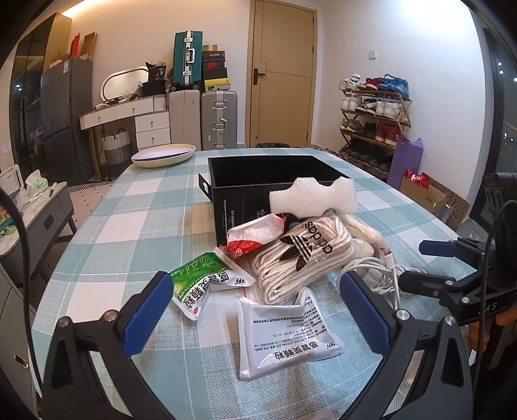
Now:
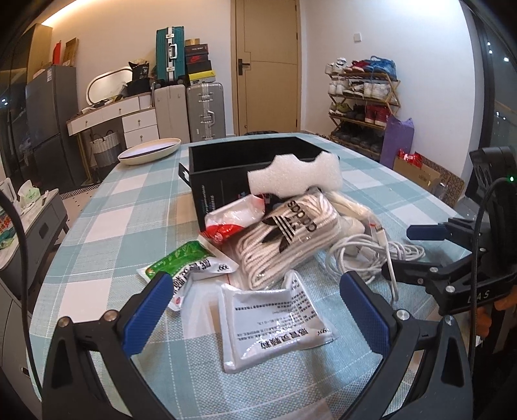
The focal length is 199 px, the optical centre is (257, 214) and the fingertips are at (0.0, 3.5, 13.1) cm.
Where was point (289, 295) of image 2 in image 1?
[303, 310]
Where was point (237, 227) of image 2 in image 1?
[256, 243]
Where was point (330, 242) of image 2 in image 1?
[342, 263]
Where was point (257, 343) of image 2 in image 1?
[271, 354]
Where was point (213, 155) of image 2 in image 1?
[234, 170]
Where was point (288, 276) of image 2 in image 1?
[302, 293]
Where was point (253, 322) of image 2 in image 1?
[268, 334]
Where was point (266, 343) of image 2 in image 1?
[280, 354]
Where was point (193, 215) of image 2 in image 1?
[210, 227]
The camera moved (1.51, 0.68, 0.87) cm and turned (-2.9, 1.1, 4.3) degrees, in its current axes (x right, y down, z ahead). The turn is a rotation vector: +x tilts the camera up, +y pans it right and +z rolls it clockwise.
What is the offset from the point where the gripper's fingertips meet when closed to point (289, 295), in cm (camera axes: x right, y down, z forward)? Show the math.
Match in image 1: (303, 310)
Lens distortion: too large to triangulate
Estimated depth ≈ 13.7 cm
Right of the camera ≈ 2.4 cm
Down from the camera ≈ 5.9 cm
Offset = (right, down, depth) − fingertips = (2.4, 5.9, 13.7) − (0.0, 3.5, 13.1) = (2.4, 2.4, 0.6) cm
Would the fingertips close on that exact spot? no
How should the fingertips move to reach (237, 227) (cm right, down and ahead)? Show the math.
Match in image 1: (256, 243)
Lens distortion: small
Without the rotation = (256, 243) rotated by (2.9, -1.1, -4.3) degrees = (254, 233)
Shift in x = 254 − 237 = 17 px
Pixels from centre = 254 − 257 = -3 px
Depth = (focal length × move right − pixels from centre × move ahead) ÷ shift = (199 × 1.51 − (-3) × 0.87) ÷ 17 = (300.49 − (-2.61)) ÷ 17 = 303.1 ÷ 17 = 17.8 cm
Right of the camera = (x − centre x) × depth ÷ focal length = (237 − 257) × 17.8 ÷ 199 = -1.8 cm
Down from the camera = (y − centre y) × depth ÷ focal length = (227 − 214) × 17.8 ÷ 199 = 1.2 cm
Offset = (right, down, depth) − fingertips = (-1.8, 1.2, 17.8) − (0.0, 3.5, 13.1) = (-1.8, -2.3, 4.7) cm
Would the fingertips close on that exact spot? no
